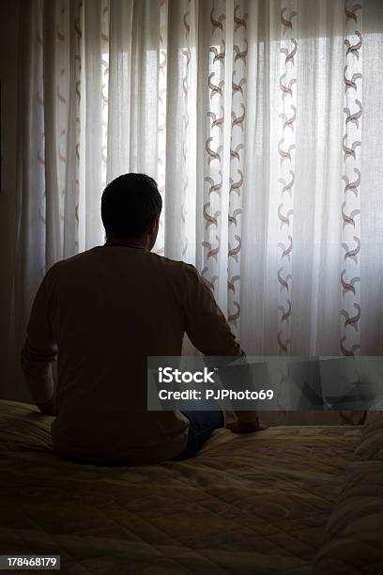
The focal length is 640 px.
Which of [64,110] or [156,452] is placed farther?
[64,110]

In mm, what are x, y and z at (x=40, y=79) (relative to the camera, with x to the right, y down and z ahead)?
(-807, -1113, 3432)

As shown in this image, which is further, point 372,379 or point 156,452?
point 372,379

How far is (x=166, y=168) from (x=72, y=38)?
0.88m

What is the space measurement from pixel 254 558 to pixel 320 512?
0.24 m

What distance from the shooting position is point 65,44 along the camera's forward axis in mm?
3375

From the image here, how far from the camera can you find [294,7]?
9.89ft

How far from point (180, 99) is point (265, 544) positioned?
8.32 ft

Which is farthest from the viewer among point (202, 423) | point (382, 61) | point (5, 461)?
point (382, 61)

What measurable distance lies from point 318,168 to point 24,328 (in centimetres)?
174

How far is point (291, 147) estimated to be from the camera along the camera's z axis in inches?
119

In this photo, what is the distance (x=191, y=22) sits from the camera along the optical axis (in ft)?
10.4

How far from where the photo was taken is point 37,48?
3422 millimetres

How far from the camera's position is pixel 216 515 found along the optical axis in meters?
1.13

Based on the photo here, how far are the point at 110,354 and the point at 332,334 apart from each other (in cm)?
177

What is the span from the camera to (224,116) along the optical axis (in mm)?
3129

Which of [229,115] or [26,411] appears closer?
[26,411]

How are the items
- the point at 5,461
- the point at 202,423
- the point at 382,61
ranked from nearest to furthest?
the point at 5,461 < the point at 202,423 < the point at 382,61

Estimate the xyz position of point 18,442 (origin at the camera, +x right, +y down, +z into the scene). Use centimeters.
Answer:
(-43, 38, 157)

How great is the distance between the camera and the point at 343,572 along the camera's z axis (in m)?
0.79

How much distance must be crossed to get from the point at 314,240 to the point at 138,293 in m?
1.72

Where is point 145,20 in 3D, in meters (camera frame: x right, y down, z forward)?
(-0.23, -1.33, 3.20)

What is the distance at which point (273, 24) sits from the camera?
3.04 meters
